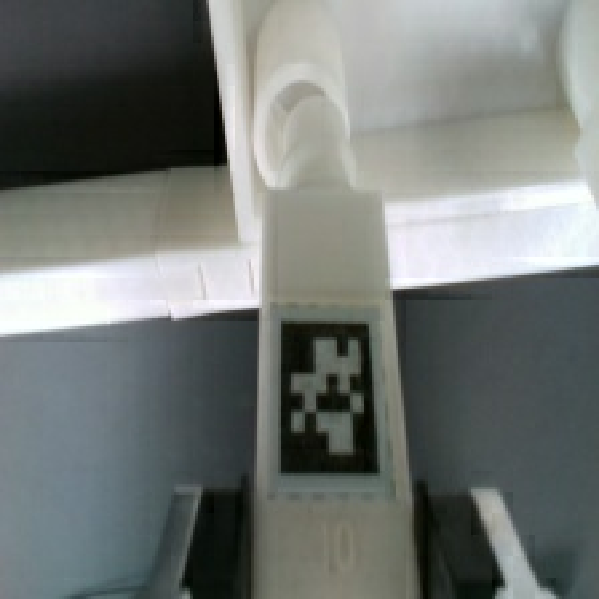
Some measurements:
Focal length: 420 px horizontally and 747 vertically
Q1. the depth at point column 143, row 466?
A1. About 28.7 centimeters.

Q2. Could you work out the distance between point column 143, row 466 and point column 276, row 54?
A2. Roughly 20.8 centimeters.

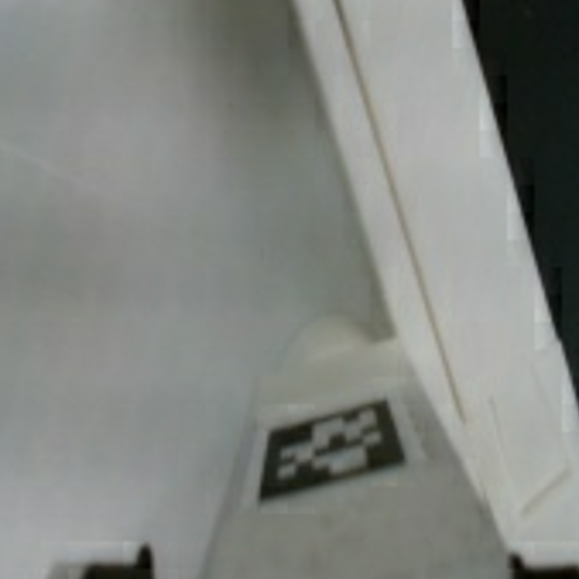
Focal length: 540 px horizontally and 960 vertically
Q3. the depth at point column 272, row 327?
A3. About 13.9 centimeters.

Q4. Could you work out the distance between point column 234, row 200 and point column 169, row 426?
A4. Roughly 3.8 centimeters.

